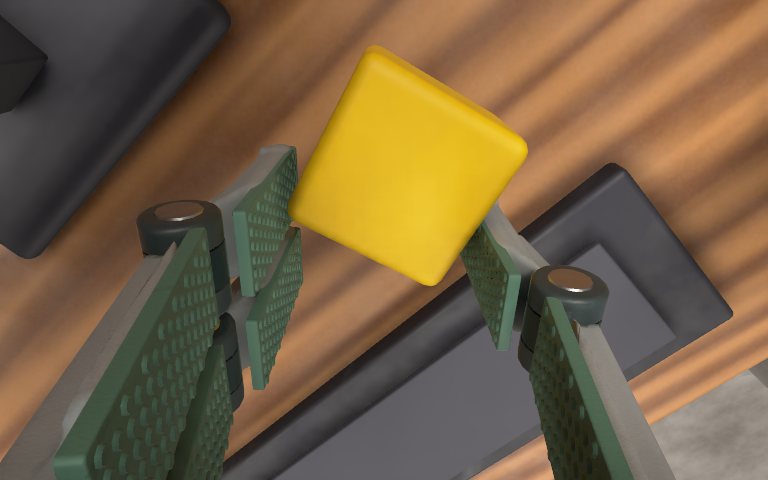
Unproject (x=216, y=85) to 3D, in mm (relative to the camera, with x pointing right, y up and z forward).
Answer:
(-101, 93, 287)

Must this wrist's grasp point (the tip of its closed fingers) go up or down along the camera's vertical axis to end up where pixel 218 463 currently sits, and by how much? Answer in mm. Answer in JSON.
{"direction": "down", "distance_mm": 53}

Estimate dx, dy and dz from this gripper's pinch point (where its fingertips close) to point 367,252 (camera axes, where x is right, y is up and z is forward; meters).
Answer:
(-0.004, -0.003, -0.015)

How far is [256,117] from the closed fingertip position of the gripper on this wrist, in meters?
0.16

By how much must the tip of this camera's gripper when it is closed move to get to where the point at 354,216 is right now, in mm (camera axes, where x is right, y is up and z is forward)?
(-8, 9, -21)

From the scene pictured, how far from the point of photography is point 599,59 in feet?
0.93

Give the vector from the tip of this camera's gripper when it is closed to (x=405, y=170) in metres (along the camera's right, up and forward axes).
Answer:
(0.008, 0.023, -0.027)

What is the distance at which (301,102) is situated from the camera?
0.957 ft

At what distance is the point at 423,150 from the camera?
14.6 centimetres

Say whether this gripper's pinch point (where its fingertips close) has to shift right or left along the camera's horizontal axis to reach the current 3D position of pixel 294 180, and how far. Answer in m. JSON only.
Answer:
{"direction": "left", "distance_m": 0.033}

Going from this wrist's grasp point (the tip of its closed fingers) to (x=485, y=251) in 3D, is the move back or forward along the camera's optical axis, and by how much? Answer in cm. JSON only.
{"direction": "back", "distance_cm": 2.3}

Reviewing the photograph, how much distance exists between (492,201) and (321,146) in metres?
0.06

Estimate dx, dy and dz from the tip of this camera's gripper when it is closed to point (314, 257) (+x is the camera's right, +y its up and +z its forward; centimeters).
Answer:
(-4.8, -1.1, 16.2)

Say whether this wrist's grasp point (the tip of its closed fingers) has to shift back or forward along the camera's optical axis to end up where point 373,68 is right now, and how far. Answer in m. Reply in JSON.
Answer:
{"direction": "back", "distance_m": 0.040}

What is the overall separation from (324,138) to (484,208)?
56 millimetres

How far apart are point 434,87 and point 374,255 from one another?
0.188 ft

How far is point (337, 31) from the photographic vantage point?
10.82 inches

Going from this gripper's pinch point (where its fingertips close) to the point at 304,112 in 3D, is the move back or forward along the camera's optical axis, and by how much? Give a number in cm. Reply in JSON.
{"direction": "forward", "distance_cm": 11.9}

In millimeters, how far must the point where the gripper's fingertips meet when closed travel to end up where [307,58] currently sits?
157

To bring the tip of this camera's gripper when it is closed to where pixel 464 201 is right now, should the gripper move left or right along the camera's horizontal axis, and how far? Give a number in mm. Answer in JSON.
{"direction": "right", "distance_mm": 27}
